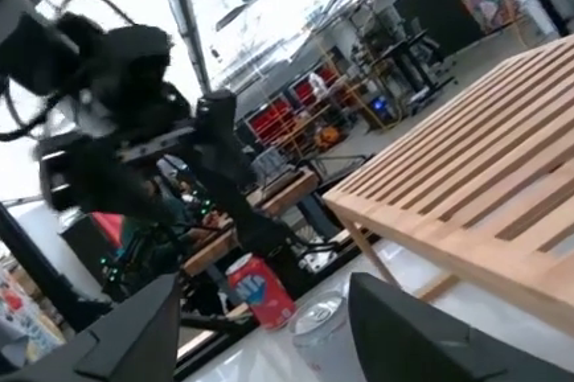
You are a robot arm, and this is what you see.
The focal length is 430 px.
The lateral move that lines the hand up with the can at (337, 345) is seventy-two millimetres to the right.
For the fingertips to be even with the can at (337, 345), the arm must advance one hundred seventy-five millimetres.
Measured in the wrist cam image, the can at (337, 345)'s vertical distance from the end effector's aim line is one hundred forty-nine millimetres down.
